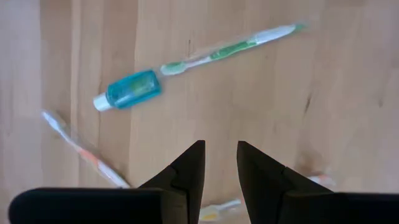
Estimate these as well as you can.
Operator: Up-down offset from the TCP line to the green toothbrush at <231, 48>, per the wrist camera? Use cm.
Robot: 4.7 up
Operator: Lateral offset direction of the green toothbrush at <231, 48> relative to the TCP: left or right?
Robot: right
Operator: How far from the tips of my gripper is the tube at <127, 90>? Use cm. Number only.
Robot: 19.3
